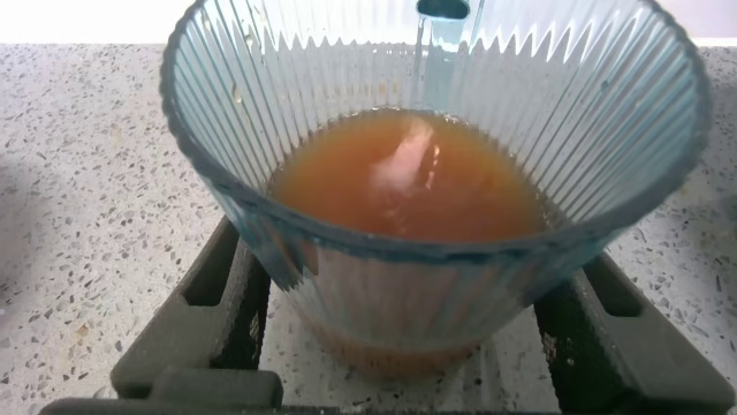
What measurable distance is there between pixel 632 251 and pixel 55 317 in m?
0.238

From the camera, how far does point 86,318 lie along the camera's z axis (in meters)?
0.147

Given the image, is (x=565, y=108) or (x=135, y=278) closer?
(x=565, y=108)

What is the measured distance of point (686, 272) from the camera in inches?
5.96

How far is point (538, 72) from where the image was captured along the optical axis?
11.0 centimetres

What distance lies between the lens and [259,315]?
0.093 m

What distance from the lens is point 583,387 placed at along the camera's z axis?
0.079 m

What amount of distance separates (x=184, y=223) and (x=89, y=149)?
8.3cm

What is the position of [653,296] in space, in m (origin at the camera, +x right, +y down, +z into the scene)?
(0.114, 0.034, 0.146)

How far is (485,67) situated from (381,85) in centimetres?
3.5

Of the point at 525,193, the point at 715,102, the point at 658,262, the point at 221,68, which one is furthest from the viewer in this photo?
the point at 715,102

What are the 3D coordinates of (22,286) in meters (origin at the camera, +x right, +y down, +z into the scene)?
(-0.144, 0.031, 0.155)

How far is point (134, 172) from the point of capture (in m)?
0.191

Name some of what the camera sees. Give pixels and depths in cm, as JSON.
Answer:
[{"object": "cup", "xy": [426, 287], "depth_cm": 5.7}]

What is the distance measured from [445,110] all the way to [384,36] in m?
0.034

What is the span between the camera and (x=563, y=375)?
0.288 feet

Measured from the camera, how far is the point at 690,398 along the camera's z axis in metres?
0.063

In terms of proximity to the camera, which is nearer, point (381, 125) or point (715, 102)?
point (381, 125)
